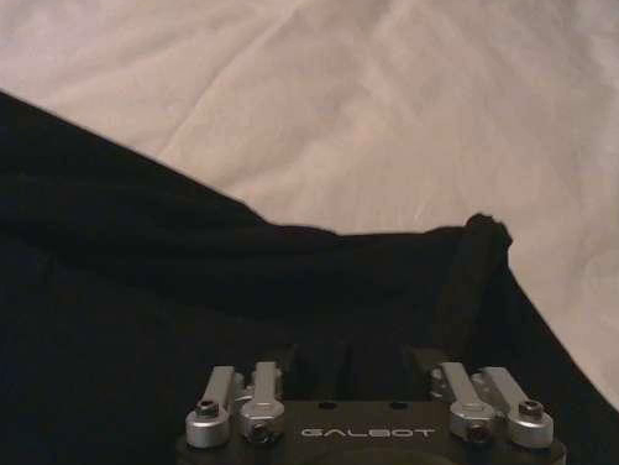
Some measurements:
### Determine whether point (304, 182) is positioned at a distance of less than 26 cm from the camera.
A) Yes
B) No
B) No

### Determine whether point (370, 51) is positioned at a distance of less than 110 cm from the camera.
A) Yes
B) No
A) Yes

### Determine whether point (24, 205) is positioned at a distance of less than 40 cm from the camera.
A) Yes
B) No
A) Yes

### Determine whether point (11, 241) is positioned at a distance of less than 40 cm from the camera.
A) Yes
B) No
A) Yes

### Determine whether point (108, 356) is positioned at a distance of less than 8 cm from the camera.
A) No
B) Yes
A) No

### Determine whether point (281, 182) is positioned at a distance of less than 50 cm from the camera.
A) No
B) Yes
B) Yes

